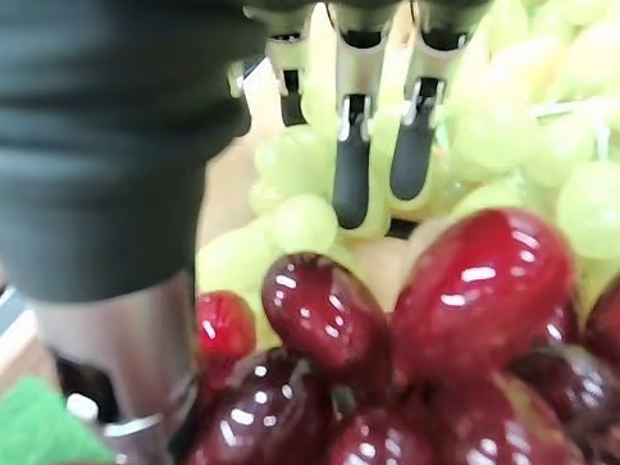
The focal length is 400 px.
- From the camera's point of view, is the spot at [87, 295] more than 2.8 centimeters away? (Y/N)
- Y
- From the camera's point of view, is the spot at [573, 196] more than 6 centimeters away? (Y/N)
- Y
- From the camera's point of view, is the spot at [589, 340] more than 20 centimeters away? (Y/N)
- N
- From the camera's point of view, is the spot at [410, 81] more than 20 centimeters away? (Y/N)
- N
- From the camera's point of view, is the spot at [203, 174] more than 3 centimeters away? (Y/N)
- Y
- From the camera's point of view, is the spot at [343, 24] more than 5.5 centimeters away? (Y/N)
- Y
